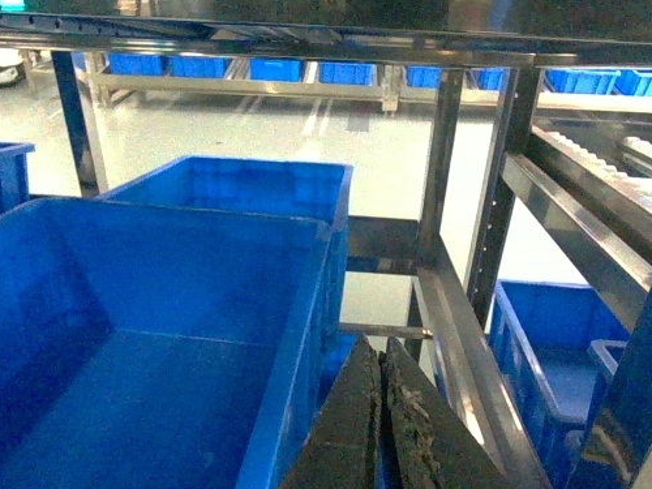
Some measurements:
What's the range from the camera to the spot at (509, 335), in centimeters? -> about 107 cm
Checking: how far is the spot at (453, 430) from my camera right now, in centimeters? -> about 7 cm
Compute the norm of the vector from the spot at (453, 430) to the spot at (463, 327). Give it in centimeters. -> about 68 cm
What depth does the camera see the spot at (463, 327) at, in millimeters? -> about 726 mm
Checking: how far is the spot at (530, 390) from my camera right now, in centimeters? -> about 91 cm
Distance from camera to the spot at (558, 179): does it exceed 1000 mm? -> no
